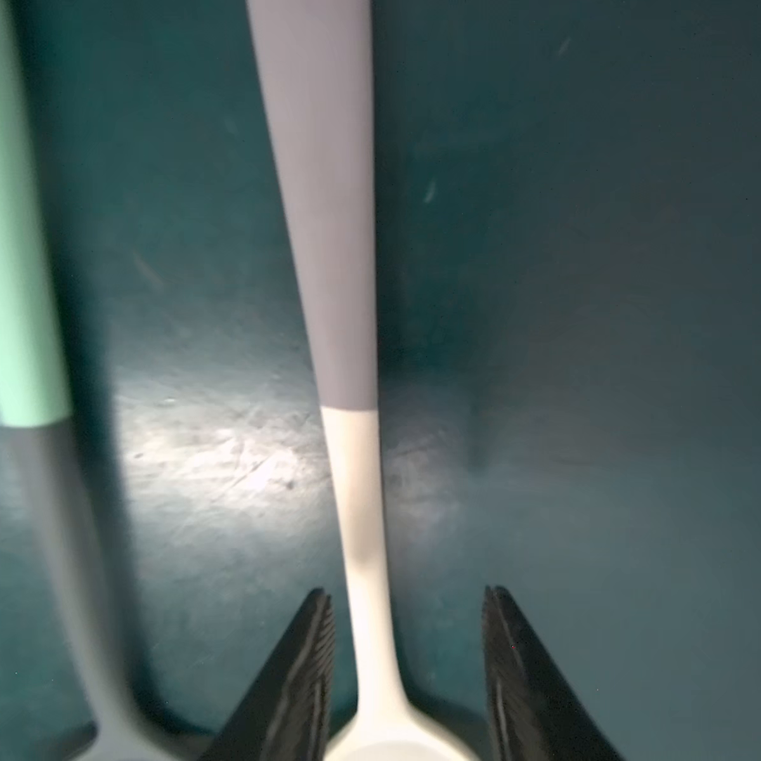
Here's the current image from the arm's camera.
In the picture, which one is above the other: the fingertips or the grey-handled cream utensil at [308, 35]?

the grey-handled cream utensil at [308, 35]

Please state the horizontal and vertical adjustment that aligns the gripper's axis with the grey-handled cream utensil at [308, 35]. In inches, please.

0.7 left, 4.1 up

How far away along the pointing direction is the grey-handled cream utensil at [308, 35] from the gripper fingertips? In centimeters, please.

3.0

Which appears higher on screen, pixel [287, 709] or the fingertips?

the fingertips

